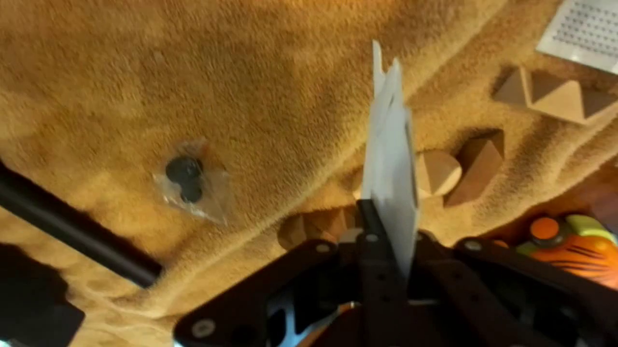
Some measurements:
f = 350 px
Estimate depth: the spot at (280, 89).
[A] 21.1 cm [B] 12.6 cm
[A] 21.1 cm
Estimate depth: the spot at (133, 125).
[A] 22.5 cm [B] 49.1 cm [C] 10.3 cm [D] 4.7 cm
[A] 22.5 cm
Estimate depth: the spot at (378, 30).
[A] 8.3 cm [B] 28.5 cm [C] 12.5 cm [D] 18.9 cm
[D] 18.9 cm
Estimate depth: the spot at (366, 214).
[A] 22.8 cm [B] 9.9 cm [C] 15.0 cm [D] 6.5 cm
[C] 15.0 cm
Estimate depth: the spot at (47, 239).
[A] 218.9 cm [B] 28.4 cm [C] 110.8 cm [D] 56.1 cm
[B] 28.4 cm
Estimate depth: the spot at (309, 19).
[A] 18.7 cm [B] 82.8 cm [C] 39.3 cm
[A] 18.7 cm
